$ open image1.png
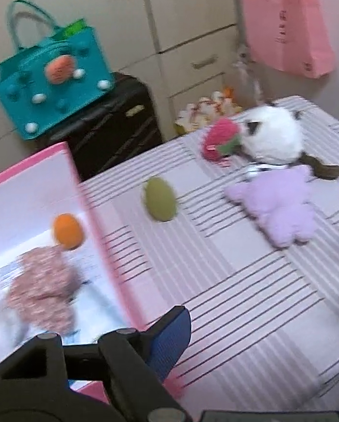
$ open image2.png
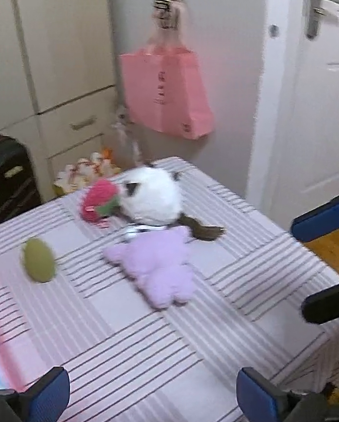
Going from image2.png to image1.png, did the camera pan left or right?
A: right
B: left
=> B: left
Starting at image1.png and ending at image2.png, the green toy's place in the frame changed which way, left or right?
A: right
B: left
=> B: left
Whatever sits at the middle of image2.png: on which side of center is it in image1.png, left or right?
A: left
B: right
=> B: right
